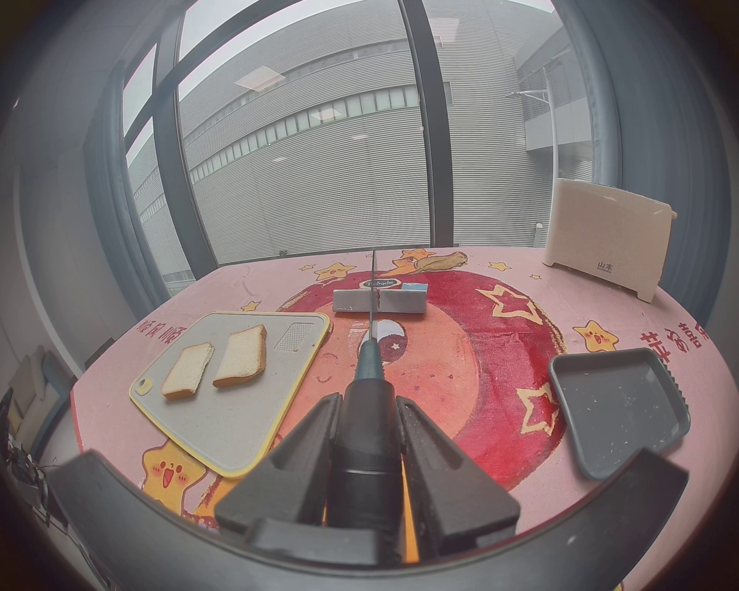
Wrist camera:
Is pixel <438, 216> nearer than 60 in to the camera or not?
Yes

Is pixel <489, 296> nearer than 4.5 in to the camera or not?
No

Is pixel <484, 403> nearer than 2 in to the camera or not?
No

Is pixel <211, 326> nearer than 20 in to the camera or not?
Yes

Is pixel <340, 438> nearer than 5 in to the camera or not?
Yes

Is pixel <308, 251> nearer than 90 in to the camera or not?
Yes

